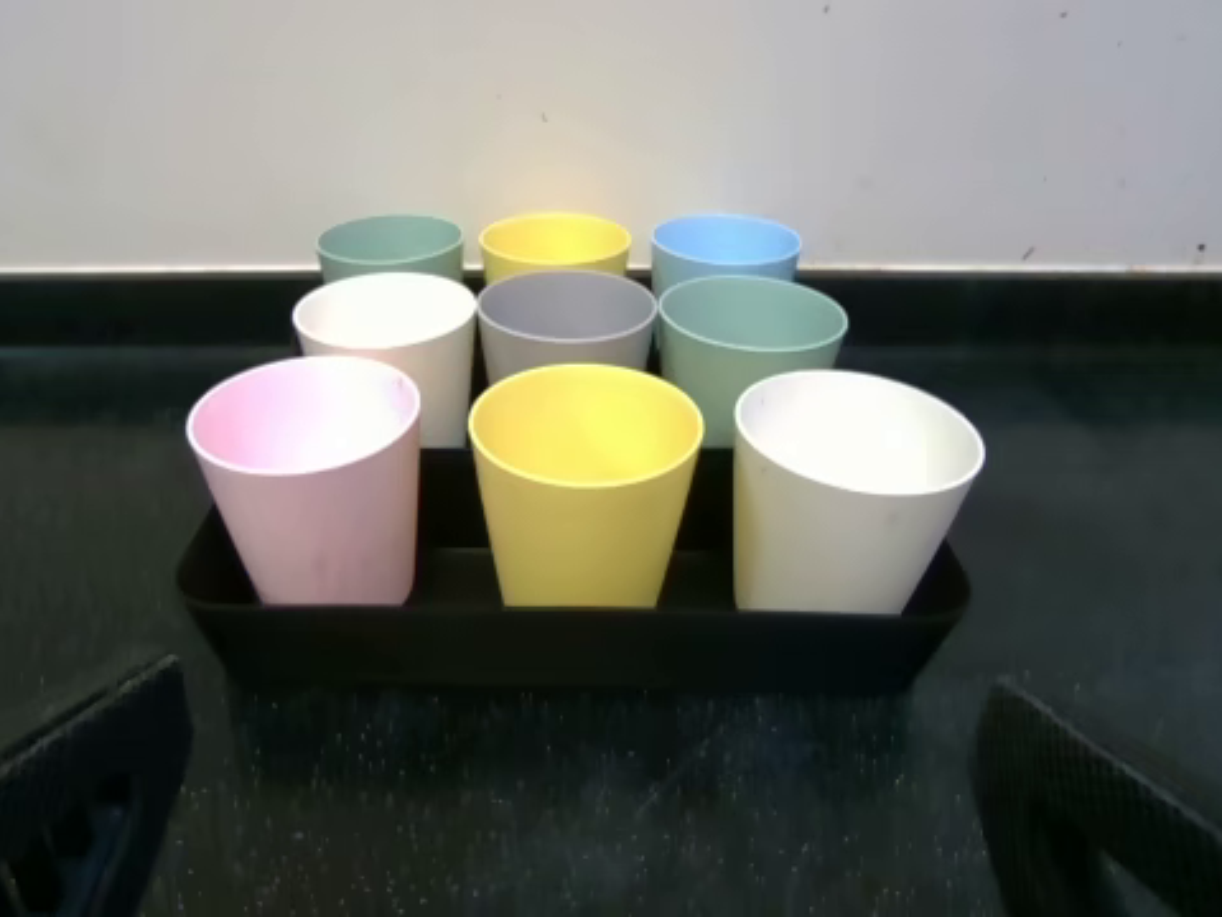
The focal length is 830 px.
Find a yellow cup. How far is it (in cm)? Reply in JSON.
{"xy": [586, 431], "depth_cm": 31.0}
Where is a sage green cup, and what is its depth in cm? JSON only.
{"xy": [772, 322], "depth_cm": 38.3}
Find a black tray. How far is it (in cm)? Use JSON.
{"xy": [439, 640], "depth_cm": 27.6}
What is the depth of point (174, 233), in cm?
50.0
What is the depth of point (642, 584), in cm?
27.8
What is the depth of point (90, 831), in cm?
8.2
